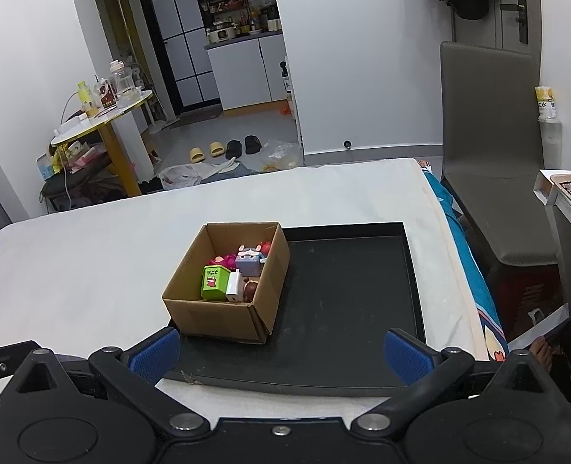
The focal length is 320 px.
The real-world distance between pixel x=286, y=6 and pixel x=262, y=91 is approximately 4.8 ft.
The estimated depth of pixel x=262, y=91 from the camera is 9.2 ft.
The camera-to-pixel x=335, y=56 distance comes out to 4.9 ft.
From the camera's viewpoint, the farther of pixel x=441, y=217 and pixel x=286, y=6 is pixel x=286, y=6.
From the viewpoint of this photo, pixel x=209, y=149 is 7.9 ft away.
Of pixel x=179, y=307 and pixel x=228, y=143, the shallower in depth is pixel x=179, y=307.
